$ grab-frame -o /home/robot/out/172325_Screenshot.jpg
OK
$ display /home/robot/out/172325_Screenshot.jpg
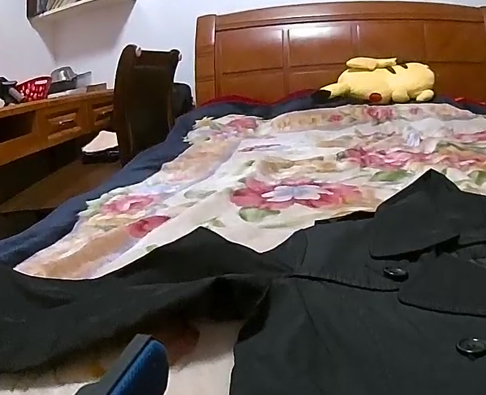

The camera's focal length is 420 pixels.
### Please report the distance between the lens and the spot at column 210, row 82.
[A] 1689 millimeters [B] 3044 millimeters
A

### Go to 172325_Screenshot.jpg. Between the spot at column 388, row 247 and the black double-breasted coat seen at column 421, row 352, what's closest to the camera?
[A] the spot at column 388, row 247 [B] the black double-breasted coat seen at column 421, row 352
B

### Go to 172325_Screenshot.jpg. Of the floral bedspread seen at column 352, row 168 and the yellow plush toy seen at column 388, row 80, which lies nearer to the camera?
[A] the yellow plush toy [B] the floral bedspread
B

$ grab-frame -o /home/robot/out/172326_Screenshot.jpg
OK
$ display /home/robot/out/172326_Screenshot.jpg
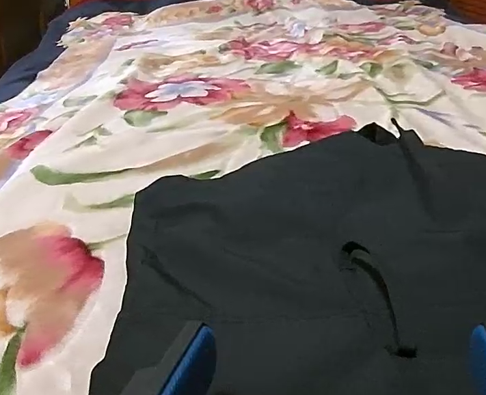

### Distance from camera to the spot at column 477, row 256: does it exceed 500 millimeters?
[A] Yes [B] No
B

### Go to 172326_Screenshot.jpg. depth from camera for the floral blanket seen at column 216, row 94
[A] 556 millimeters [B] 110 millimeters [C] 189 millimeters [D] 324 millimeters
A

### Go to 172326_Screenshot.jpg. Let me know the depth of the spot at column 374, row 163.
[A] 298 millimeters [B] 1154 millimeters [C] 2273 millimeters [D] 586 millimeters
A

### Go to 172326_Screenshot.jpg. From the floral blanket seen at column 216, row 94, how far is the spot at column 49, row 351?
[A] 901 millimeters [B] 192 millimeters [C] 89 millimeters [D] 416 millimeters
D

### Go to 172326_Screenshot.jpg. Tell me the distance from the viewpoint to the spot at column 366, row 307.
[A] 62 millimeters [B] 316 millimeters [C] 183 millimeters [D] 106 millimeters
C

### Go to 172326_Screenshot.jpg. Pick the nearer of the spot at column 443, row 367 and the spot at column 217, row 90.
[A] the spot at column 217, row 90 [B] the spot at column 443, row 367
B

